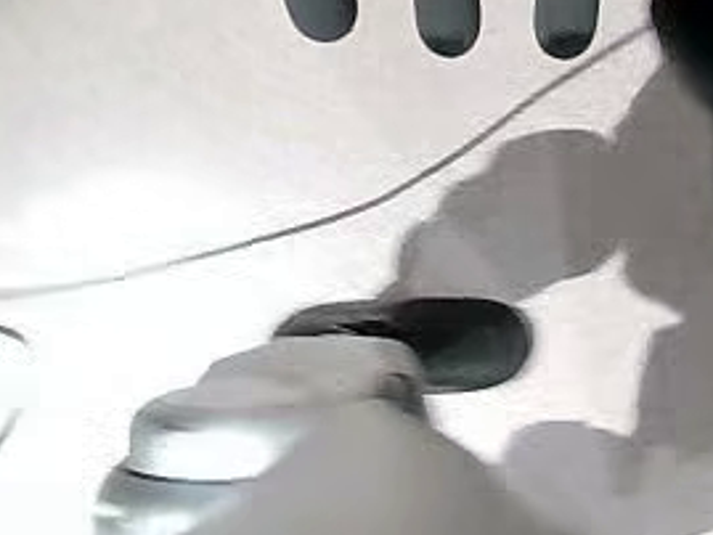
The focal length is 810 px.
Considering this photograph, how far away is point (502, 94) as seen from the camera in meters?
0.65

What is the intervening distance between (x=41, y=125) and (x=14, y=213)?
6.9cm

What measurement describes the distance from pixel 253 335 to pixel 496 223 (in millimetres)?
212

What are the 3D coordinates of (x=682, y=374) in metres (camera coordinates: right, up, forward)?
(0.269, -0.087, 0.634)

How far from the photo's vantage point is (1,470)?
0.67 metres

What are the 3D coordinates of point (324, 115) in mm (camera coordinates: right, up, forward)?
(-22, 124, 659)

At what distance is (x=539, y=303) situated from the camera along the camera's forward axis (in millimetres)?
646

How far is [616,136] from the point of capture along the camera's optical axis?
2.103 ft

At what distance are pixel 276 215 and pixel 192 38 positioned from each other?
152 mm

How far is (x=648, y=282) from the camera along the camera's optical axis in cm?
63.7

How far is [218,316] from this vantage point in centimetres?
65.9

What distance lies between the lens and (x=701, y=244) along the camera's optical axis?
24.90 inches

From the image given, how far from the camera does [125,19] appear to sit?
26.24 inches

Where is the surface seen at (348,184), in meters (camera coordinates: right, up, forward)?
(-0.004, 0.069, 0.657)

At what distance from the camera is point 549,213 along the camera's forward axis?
2.116 feet

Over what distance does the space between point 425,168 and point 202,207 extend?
17.6 centimetres
